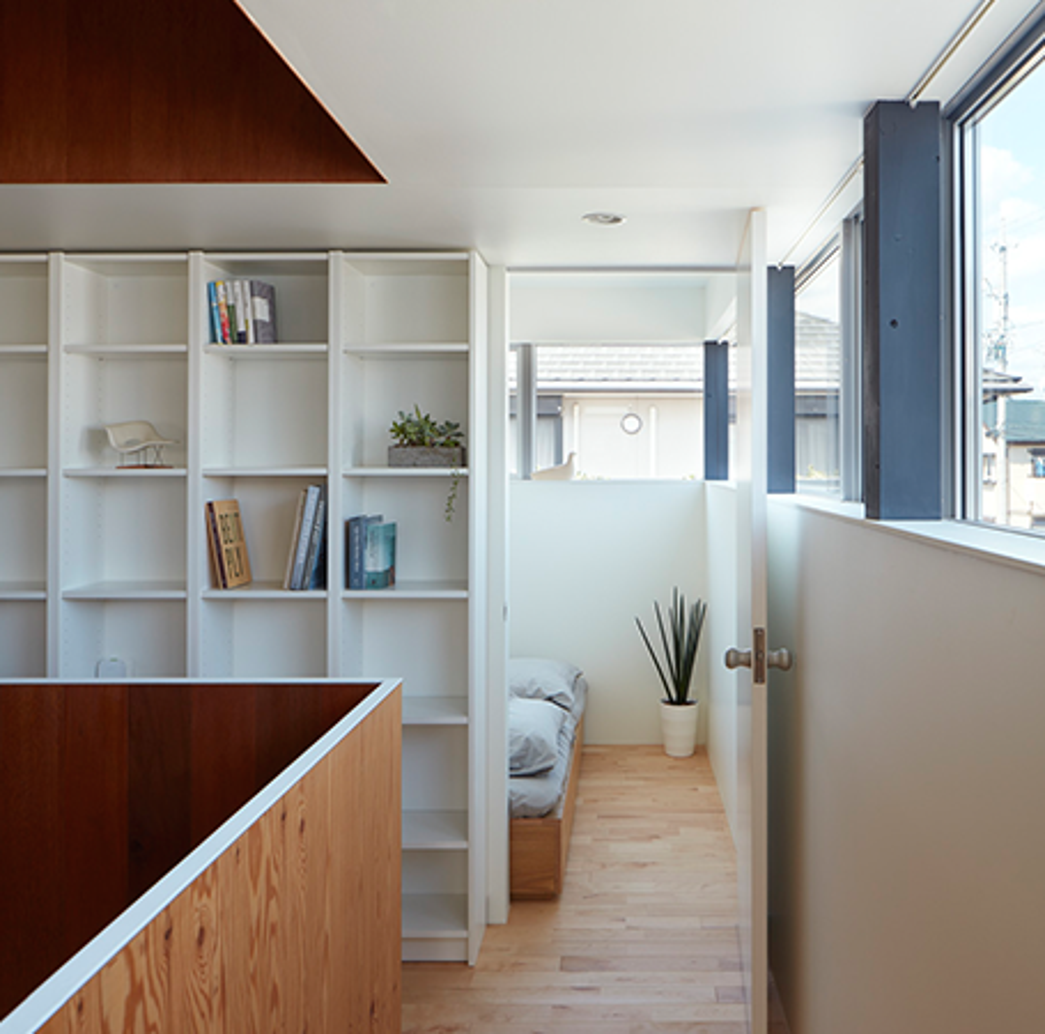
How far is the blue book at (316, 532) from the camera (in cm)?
293.6
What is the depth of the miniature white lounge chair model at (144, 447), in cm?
300.0
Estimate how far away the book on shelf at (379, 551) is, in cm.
295.7
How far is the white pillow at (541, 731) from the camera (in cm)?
347.3
